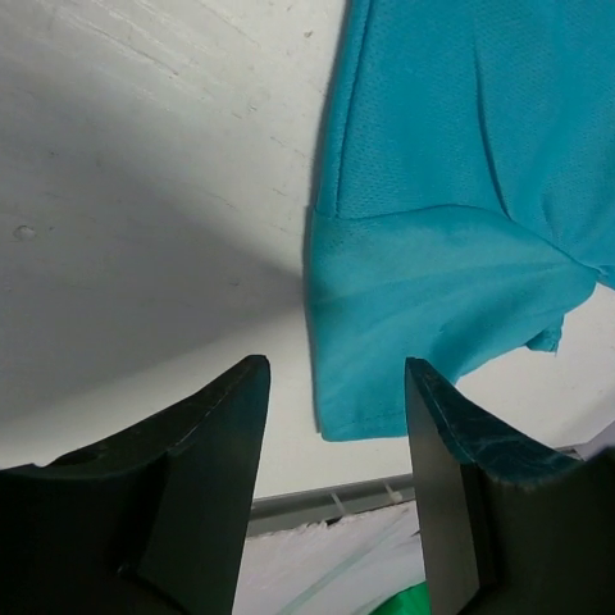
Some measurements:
The teal soft fabric t-shirt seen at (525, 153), left or right of the fingertips, and how much? (in millimetres) right 62
What's the range from the camera to the teal soft fabric t-shirt? (in millimetres) Leave out the unit. 165
